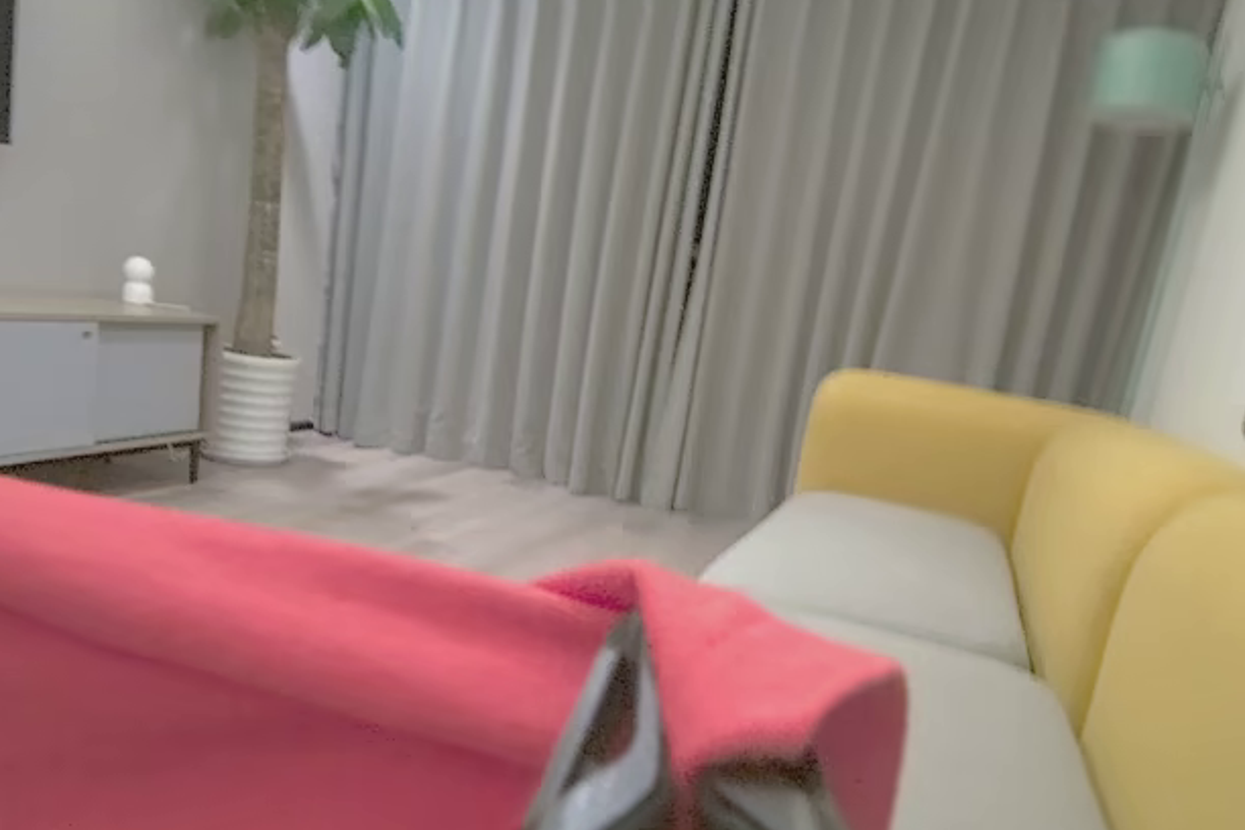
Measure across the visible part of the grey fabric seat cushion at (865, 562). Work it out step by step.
Real size ≈ 52.4 cm
Opposite edges: (747, 533), (1015, 600)
Apparent size = sqrt((1015 - 747)^2 + (600 - 533)^2) = 276 px
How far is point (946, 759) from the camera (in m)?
1.04
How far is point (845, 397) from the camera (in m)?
2.71
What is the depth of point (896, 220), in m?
3.37
